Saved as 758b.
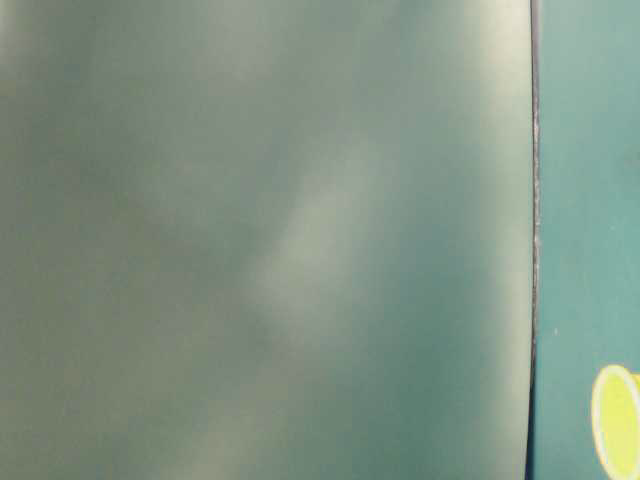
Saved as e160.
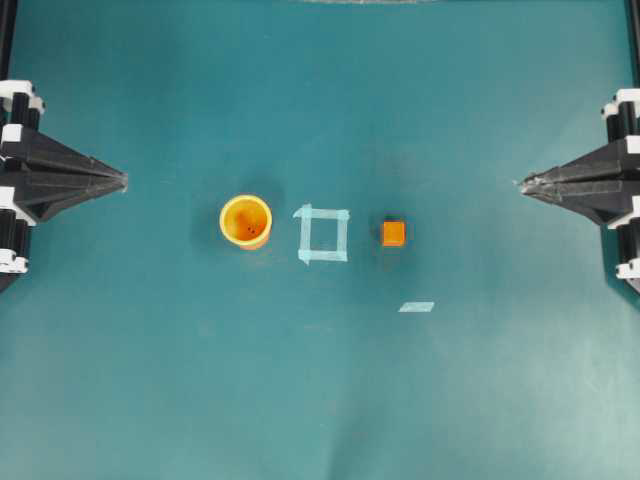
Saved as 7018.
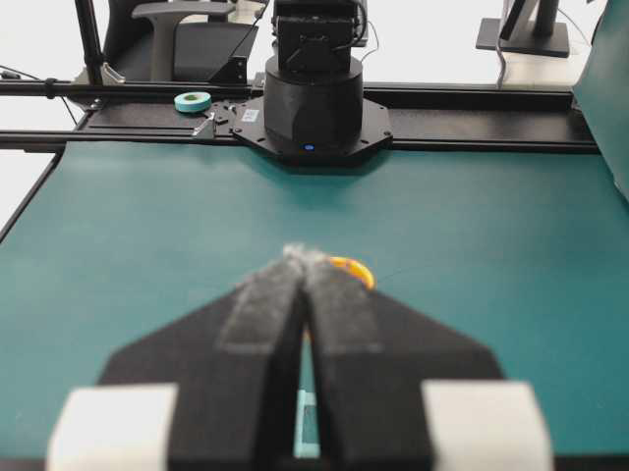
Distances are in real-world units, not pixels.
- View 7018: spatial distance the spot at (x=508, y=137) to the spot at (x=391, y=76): 10.6 in.
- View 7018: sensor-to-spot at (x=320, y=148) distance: 31.6 in.
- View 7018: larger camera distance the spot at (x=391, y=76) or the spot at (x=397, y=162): The spot at (x=391, y=76).
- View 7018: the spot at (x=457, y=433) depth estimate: 2.4 in.
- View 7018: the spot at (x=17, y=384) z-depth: 19.8 in.
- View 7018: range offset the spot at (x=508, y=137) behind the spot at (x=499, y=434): 31.5 in.
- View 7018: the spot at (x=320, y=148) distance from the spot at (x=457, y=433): 29.7 in.
